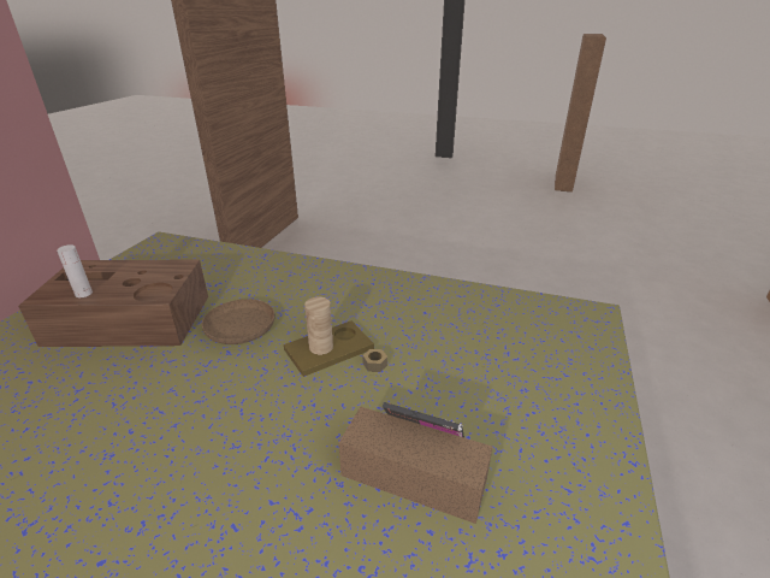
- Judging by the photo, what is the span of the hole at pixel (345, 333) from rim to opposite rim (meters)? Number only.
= 0.027
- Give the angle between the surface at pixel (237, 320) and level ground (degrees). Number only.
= 0
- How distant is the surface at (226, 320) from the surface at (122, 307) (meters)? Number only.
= 0.126
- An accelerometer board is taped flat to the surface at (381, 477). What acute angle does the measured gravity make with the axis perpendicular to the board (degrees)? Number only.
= 90
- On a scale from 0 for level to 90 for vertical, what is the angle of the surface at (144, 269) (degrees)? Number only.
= 2
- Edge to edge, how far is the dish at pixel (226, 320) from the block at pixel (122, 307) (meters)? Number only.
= 0.019
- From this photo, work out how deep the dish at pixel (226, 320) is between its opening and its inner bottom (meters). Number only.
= 0.011
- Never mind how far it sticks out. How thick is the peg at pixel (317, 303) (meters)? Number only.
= 0.029
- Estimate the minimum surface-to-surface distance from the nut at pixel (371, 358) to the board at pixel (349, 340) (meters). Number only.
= 0.012
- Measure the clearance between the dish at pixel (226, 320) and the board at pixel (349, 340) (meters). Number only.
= 0.036
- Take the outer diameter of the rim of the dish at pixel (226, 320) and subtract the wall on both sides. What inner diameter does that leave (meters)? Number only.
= 0.090
